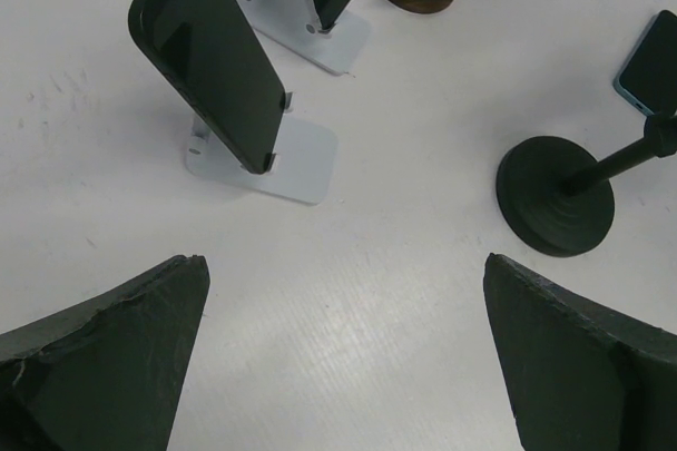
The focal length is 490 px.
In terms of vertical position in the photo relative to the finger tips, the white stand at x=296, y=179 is further up.
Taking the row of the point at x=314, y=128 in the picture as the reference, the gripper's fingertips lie below it.
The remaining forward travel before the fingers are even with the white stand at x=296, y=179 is 6.7 inches.
